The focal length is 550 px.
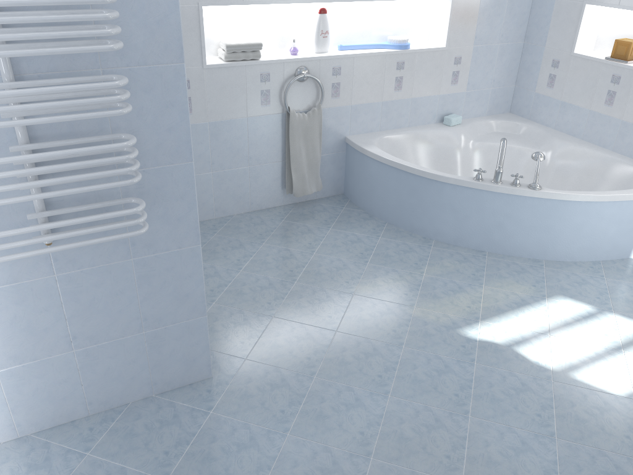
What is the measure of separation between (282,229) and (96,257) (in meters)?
1.77

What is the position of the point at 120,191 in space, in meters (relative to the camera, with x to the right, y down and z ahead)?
(-0.65, -0.15, 1.83)

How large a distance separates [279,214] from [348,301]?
42.6 inches

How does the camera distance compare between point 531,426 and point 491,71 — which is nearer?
point 531,426

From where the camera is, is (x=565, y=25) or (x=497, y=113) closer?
(x=565, y=25)

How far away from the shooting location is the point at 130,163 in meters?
1.80

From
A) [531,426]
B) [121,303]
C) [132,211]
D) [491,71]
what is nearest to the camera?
[132,211]

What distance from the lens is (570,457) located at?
81.6 inches

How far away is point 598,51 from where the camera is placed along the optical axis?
3902mm

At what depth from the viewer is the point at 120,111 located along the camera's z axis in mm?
1587

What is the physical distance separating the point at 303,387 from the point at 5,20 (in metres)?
1.70

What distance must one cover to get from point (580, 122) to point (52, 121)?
3.60 metres

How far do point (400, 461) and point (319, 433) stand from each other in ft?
1.07

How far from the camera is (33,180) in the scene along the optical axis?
65.4 inches

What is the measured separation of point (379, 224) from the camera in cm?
368

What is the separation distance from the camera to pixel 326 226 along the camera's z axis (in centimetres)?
364

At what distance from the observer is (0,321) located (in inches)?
72.6

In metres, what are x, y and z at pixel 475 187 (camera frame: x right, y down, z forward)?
(0.94, -0.30, 3.23)

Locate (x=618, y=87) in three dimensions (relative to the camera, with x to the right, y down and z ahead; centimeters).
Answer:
(199, -99, 362)

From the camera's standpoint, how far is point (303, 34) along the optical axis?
359 cm

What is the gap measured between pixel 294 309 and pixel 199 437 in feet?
2.93

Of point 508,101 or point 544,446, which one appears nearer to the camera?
point 544,446

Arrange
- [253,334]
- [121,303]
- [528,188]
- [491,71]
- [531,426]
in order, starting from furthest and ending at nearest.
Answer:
[491,71] > [528,188] > [253,334] > [531,426] > [121,303]
